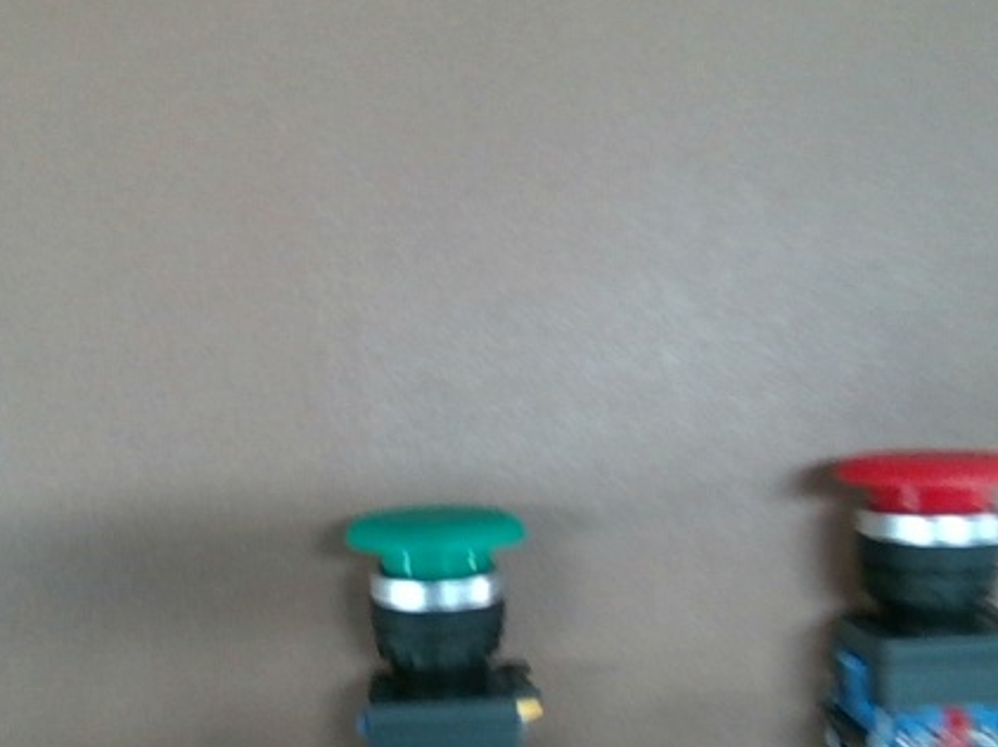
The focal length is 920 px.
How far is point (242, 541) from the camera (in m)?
0.214
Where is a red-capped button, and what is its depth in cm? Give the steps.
Location: (904, 482)
Endpoints: (936, 451), (936, 513)
Size in pixels = 513 − 451 = 62 px
Physical size ≈ 1.3 cm
Depth = focal length × physical size ÷ size in pixels = 920 × 1.3 ÷ 62 = 19.3 cm
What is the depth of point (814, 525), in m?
0.216
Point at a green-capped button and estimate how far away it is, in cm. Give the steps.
Location: (442, 541)
Endpoints: (349, 543), (515, 543)
Size in pixels = 515 − 349 = 166 px
Physical size ≈ 3.4 cm
Depth = focal length × physical size ÷ size in pixels = 920 × 3.4 ÷ 166 = 18.8 cm
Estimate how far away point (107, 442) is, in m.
0.212
